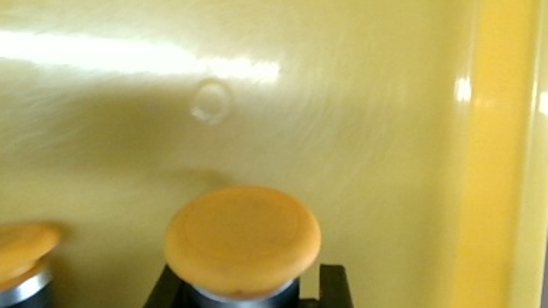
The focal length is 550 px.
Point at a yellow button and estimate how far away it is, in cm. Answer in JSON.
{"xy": [244, 238], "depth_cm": 13.6}
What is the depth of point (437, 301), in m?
0.23
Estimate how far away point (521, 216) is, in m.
0.22
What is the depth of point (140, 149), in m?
0.20
